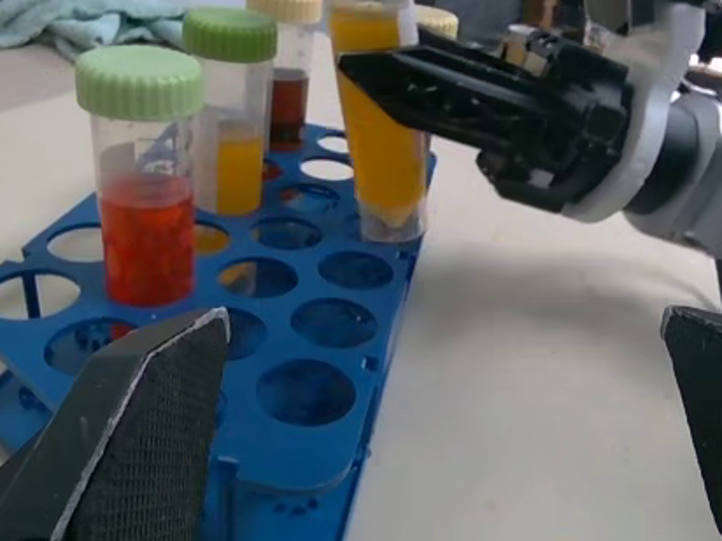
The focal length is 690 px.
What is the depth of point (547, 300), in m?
0.339
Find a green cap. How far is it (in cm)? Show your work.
Pixel: (123, 81)
Edges: (76, 83), (202, 83)
Span in pixels = 202 - 76 = 126 px
Real span: about 3.3 cm
Distance from the camera = focal length * real span / span in pixels = 690 * 3.3 / 126 = 18.1 cm
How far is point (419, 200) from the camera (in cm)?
27.0
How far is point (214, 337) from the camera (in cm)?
9.3
